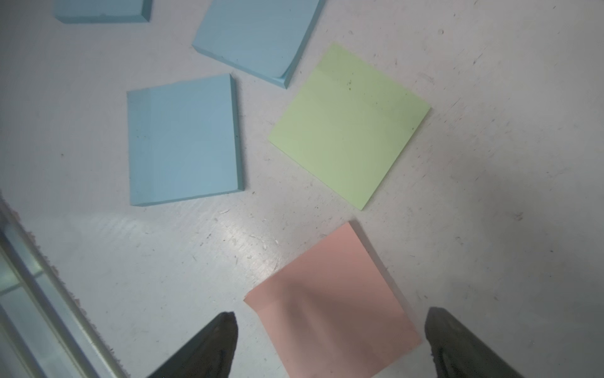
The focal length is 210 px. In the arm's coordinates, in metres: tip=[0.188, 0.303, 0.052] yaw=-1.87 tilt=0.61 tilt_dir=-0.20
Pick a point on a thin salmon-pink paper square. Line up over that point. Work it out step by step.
Thin salmon-pink paper square: pixel (326, 278)
Where the gripper would land: (323, 293)
Gap right in the image ≈ 0.001 m
Gap up in the image ≈ 0.009 m
Image right, in the arm's axes = (cos(yaw), sin(yaw)) = (cos(-1.87), sin(-1.87)) = (-0.295, -0.956)
Image up, in the arm's axes = (-sin(yaw), cos(yaw)) = (0.956, -0.295)
Move = gap right * image right + gap up * image up = 0.001 * (-0.295, -0.956) + 0.009 * (0.956, -0.295) = (0.008, -0.004) m
Target = tip + move = (0.188, 0.303) + (0.008, -0.004) = (0.196, 0.299) m
Length of the move = sqrt(0.008^2 + (-0.004)^2) = 0.009 m
Lined up to begin with (within 0.02 m)? 0.009 < 0.02, so yes
